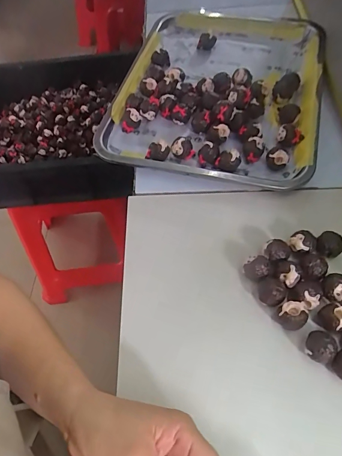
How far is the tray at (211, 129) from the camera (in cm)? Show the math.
Edge pixels: (94, 135), (319, 135)
Real size ~ 32.1 cm
Size in pixels = 319 - 94 = 225 px
Focal length ~ 350 px
Distance from the camera = focal length * real size / size in pixels = 350 * 32.1 / 225 = 49.9 cm
